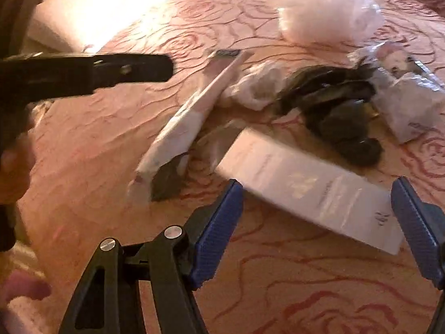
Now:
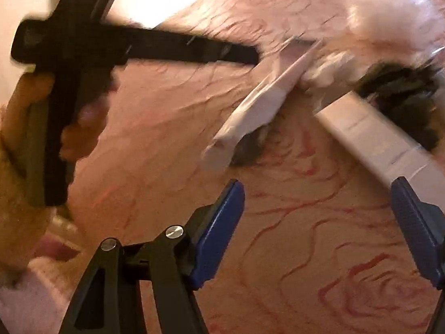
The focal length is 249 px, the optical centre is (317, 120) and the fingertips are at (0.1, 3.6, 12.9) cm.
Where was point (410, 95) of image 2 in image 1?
[335, 106]
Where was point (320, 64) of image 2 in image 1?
[241, 78]
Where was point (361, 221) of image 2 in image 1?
[292, 255]
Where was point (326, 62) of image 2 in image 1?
[247, 75]
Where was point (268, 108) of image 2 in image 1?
[185, 135]
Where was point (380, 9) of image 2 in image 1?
[308, 8]
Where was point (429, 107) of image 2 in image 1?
[366, 114]
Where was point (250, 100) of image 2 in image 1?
[169, 127]
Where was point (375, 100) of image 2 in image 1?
[297, 116]
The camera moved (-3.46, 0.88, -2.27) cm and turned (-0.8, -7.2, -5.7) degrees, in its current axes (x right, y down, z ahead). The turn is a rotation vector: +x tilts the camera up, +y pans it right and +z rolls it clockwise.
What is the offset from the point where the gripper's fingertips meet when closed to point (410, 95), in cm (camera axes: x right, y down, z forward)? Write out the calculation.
In image 1: (335, 106)
Lens distortion: too large to triangulate
Depth ~ 16.6 cm
Right of the camera ~ 6.6 cm
Down from the camera ~ -1.7 cm
From the fingertips = (right, down, depth) - fingertips = (6.6, -1.7, 16.6) - (0.1, 3.6, 12.9) = (6.5, -5.3, 3.7) cm
Between the fingers? no
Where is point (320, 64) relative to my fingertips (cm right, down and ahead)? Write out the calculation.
In image 1: (241, 78)
Lens distortion: small
Without the rotation = (241, 78) rotated by (0.8, 7.2, 5.7) degrees = (278, 70)
Disparity in x = 278 - 320 = -42 px
Pixels from centre = 278 - 317 = -39 px
Depth = (focal length * move right - pixels from centre * move ahead) / disparity = (249 * (-3.46) - (-39) * (-2.27)) / (-42) = (-861.54 - 88.53) / (-42) = -950.07 / (-42) = 22.6 cm
Right of the camera = (x - centre x) * depth / focal length = (320 - 317) * 22.6 / 249 = 0.3 cm
Down from the camera = (y - centre y) * depth / focal length = (64 - 120) * 22.6 / 249 = -5.1 cm
From the fingertips = (right, down, depth) - fingertips = (0.3, -5.1, 22.6) - (0.1, 3.6, 12.9) = (0.2, -8.7, 9.7) cm
Between the fingers? no
